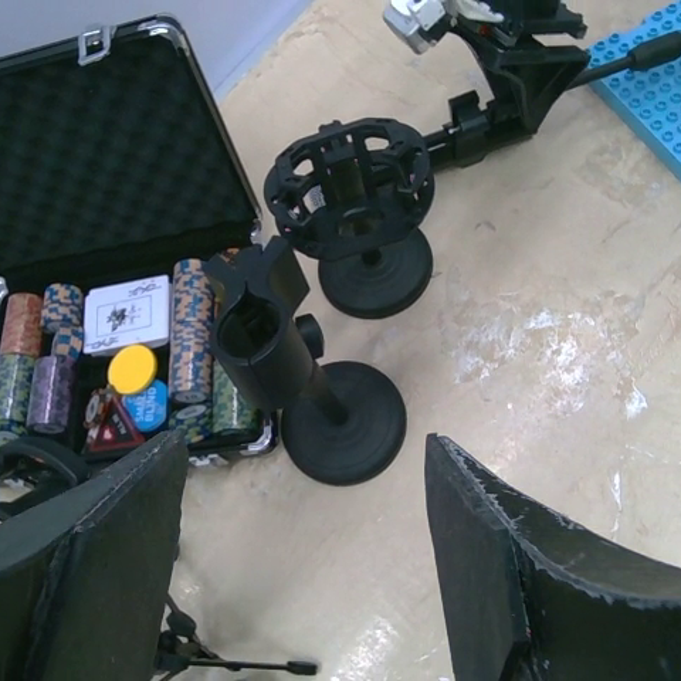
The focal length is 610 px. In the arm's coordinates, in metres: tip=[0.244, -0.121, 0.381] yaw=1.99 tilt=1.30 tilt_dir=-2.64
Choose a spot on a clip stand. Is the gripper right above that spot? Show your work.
Clip stand: at (338, 400)
Spot straight below the gripper: (443, 576)
Error right in the picture ≈ -0.073 m
Error up in the picture ≈ 0.134 m
Picture right, in the arm's axes = (cos(yaw), sin(yaw)) = (cos(1.99), sin(1.99)) = (-0.407, 0.913)
Picture up, in the arm's axes = (-sin(yaw), cos(yaw)) = (-0.913, -0.407)
Move = error right × picture right + error up × picture up = -0.073 × (-0.407, 0.913) + 0.134 × (-0.913, -0.407) = (-0.093, -0.121) m
Target = tip + move = (0.244, -0.121) + (-0.093, -0.121) = (0.151, -0.242) m
Length of the move = √((-0.093)² + (-0.121)²) = 0.153 m
Lined up (within 0.02 m)? 0.153 ≥ 0.02, so no
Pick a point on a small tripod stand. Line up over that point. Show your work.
Small tripod stand: at (183, 653)
Spot straight below the gripper: (443, 576)
Error right in the picture ≈ -0.192 m
Error up in the picture ≈ -0.055 m
Picture right, in the arm's axes = (cos(yaw), sin(yaw)) = (cos(1.99), sin(1.99)) = (-0.407, 0.913)
Picture up, in the arm's axes = (-sin(yaw), cos(yaw)) = (-0.913, -0.407)
Move = error right × picture right + error up × picture up = -0.192 × (-0.407, 0.913) + (-0.055) × (-0.913, -0.407) = (0.128, -0.153) m
Target = tip + move = (0.244, -0.121) + (0.128, -0.153) = (0.372, -0.274) m
Length of the move = √(0.128² + (-0.153)²) = 0.199 m
Lined up before the move (within 0.02 m)? 0.199 ≥ 0.02, so no
